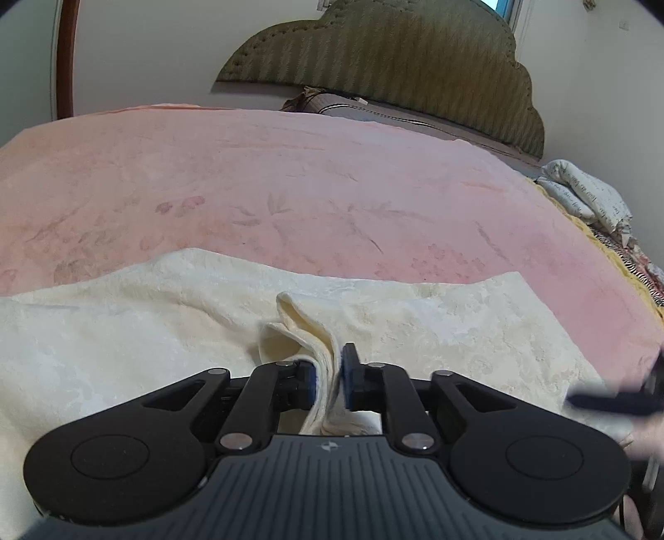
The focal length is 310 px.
How distant is the cream pants seen at (124,353) from the green padded headboard seen at (394,78), in centimeters? No need to be exact.

approx. 156 cm

Let me know how far beyond the surface at (450,354) the green padded headboard seen at (394,78) sits along the viewing direction. Give it in centimeters. No need to be exact.

approx. 106 cm

At what distance from the camera does the surface at (86,241) appear, in centimeters? No need to be exact.

approx. 19 cm

How far from the camera would you say the cream pants seen at (124,353) is, in centimeters? No need to be exact.

approx. 13 cm

Checking: how far is the surface at (200,64) from my camera right now, in centimeters? No need to be exact.

approx. 102 cm

Say how far the surface at (523,487) is from the surface at (404,125). Give it in centimeters. No need to be exact.

approx. 119 cm

Report the depth value at the surface at (436,294). Give it in centimeters. No need to be exact.

approx. 22 cm

Between the surface at (523,487) and the surface at (404,125), which is further from where the shot was taken?

the surface at (404,125)

